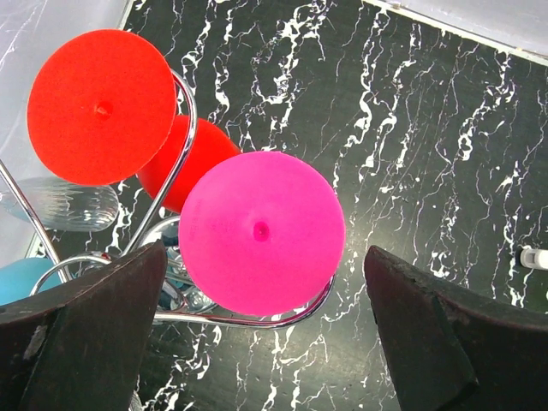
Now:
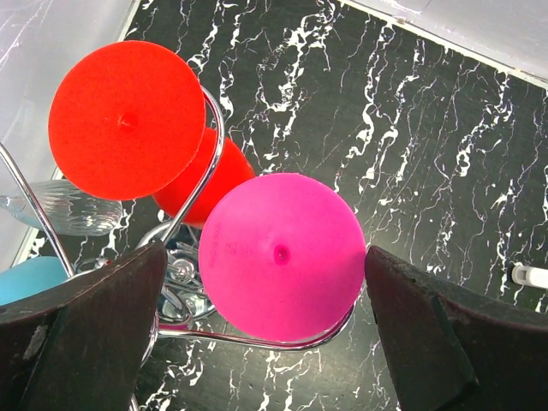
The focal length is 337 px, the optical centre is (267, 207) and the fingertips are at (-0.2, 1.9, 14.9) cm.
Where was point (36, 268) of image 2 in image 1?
[32, 264]
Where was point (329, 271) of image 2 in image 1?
[309, 248]
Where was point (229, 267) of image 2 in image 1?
[208, 245]
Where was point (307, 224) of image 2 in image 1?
[288, 201]
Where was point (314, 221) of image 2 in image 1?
[295, 198]
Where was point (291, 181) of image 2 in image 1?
[272, 158]
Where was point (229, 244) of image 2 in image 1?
[208, 222]
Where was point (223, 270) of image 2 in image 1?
[203, 248]
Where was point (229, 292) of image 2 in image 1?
[208, 271]
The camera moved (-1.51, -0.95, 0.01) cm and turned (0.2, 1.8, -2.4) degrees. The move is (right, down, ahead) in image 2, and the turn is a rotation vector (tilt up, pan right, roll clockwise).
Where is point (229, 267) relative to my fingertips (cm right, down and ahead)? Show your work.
Same point in image 1: (208, 245)
Lens distortion: small
Corrected for the turn = (208, 245) rotated by (-0.2, -1.8, 2.4) degrees = (195, 244)
Parallax in x = 195 - 229 = -34 px
Pixels from centre = 195 - 267 = -72 px
Depth = (focal length × move right - pixels from centre × move ahead) / parallax = (337 × (-1.51) - (-72) × 0.01) / (-34) = (-508.87 - (-0.72)) / (-34) = -508.15 / (-34) = 14.9 cm
Right of the camera = (x - centre x) × depth / focal length = (229 - 267) × 14.9 / 337 = -1.7 cm
Down from the camera = (y - centre y) × depth / focal length = (267 - 207) × 14.9 / 337 = 2.7 cm
Offset = (right, down, depth) - fingertips = (-1.7, 2.7, 14.9) - (-0.2, 1.9, 14.9) = (-1.5, 0.8, 0.0) cm
Between the fingers? yes
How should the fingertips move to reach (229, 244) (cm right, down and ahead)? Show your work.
Same point in image 1: (208, 222)
Lens distortion: small
Corrected for the turn = (208, 222) rotated by (-0.2, -1.8, 2.4) degrees = (196, 221)
Parallax in x = 196 - 229 = -33 px
Pixels from centre = 196 - 267 = -71 px
Depth = (focal length × move right - pixels from centre × move ahead) / parallax = (337 × (-1.51) - (-71) × 0.01) / (-33) = (-508.87 - (-0.71)) / (-33) = -508.16 / (-33) = 15.4 cm
Right of the camera = (x - centre x) × depth / focal length = (229 - 267) × 15.4 / 337 = -1.7 cm
Down from the camera = (y - centre y) × depth / focal length = (244 - 207) × 15.4 / 337 = 1.7 cm
Offset = (right, down, depth) - fingertips = (-1.7, 1.7, 15.4) - (-0.2, 1.9, 14.9) = (-1.5, -0.2, 0.5) cm
Between the fingers? yes
